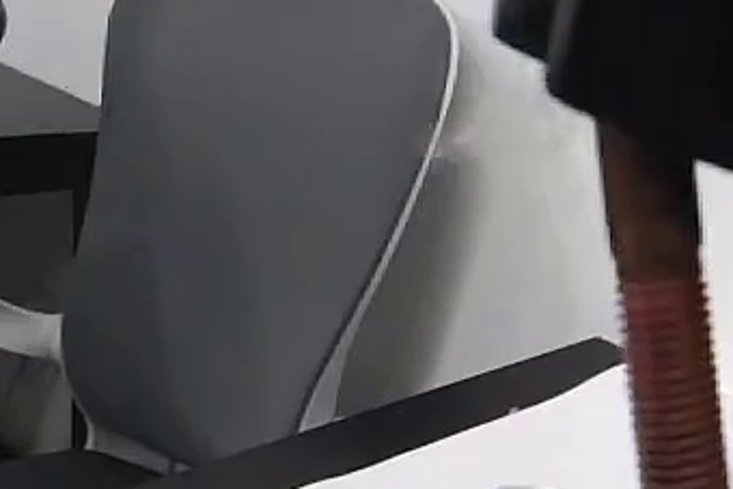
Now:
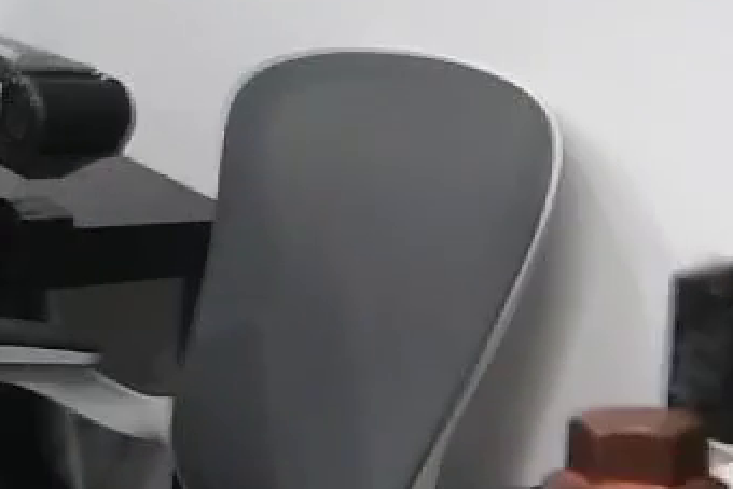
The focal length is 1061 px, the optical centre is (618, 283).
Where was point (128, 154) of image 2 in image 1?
[1, 58]
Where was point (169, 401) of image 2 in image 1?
[59, 318]
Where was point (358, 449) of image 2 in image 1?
[257, 361]
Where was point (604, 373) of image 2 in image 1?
[509, 279]
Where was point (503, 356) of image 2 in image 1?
[407, 265]
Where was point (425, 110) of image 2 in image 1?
[315, 8]
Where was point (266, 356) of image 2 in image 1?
[158, 269]
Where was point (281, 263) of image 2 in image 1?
[169, 172]
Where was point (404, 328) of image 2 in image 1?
[299, 236]
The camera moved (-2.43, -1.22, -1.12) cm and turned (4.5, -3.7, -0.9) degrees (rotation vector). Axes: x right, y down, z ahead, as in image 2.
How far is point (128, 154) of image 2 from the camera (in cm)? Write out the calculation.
Same point in image 1: (1, 58)
Lens distortion: too large to triangulate
Estimated depth ~ 155.6 cm
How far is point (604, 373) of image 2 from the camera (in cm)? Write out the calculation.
Same point in image 1: (509, 279)
Lens distortion: small
Corrected for the turn = (509, 279) rotated by (-4.5, 3.7, 0.9) degrees = (577, 361)
Parallax in x = 577 - 604 = -27 px
Pixels from centre = 577 - 618 = -41 px
Depth = (focal length * move right - pixels from centre * move ahead) / parallax = (1061 * (-2.43) - (-41) * (-1.12)) / (-27) = (-2578.23 - 45.92) / (-27) = -2624.15 / (-27) = 97.2 cm
